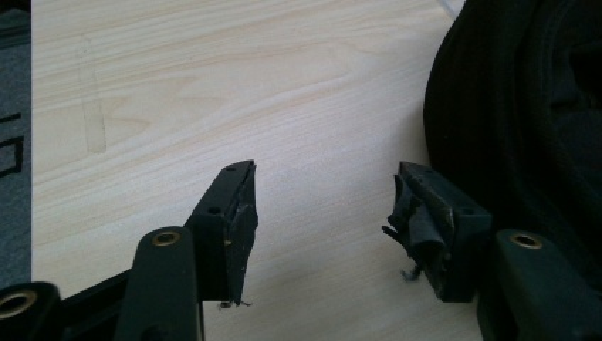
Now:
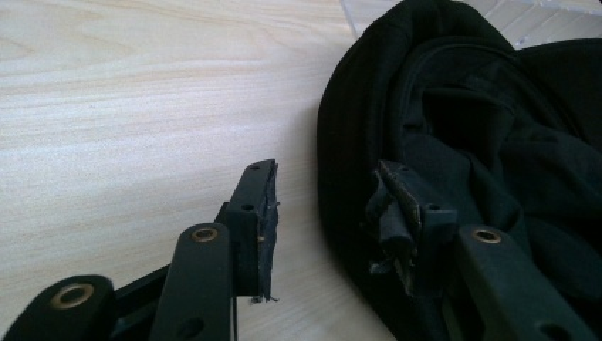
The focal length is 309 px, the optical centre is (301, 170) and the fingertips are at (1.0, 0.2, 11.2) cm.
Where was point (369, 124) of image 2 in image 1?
[497, 117]
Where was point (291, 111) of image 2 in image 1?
[391, 121]
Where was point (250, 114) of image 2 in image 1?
[345, 135]
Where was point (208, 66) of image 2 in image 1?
[294, 95]
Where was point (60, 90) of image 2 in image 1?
[171, 151]
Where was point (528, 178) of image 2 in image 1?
out of view
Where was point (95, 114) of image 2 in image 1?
[200, 167]
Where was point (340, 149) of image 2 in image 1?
[460, 156]
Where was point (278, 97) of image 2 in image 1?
[373, 109]
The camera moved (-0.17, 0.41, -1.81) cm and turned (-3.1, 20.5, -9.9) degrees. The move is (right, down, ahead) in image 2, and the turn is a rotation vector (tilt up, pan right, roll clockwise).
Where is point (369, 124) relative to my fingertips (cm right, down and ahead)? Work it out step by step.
In image 1: (497, 117)
Lens distortion: small
Without the rotation = (497, 117) rotated by (3.1, -20.5, 9.9) degrees = (374, 130)
Disparity in y = 130 − 124 = 6 px, too small to triangulate
Depth by eye ≈ 13.5 cm
Right of the camera = (x − centre x) × depth ÷ focal length = (369 − 301) × 13.5 ÷ 309 = 3.0 cm
Down from the camera = (y − centre y) × depth ÷ focal length = (124 − 170) × 13.5 ÷ 309 = -2.0 cm
Offset = (right, down, depth) − fingertips = (3.0, -2.0, 13.5) − (1.0, 0.2, 11.2) = (2.0, -2.2, 2.3) cm
Would closing now pinch that exact spot? no
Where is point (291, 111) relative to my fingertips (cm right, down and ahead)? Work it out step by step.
In image 1: (391, 121)
Lens distortion: small
Without the rotation = (391, 121) rotated by (3.1, -20.5, 9.9) degrees = (287, 112)
Disparity in x = 287 − 291 = -4 px, too small to triangulate
Depth by eye ≈ 18.6 cm
Right of the camera = (x − centre x) × depth ÷ focal length = (291 − 301) × 18.6 ÷ 309 = -0.6 cm
Down from the camera = (y − centre y) × depth ÷ focal length = (111 − 170) × 18.6 ÷ 309 = -3.6 cm
Offset = (right, down, depth) − fingertips = (-0.6, -3.6, 18.6) − (1.0, 0.2, 11.2) = (-1.6, -3.8, 7.4) cm
Would closing now pinch that exact spot? no
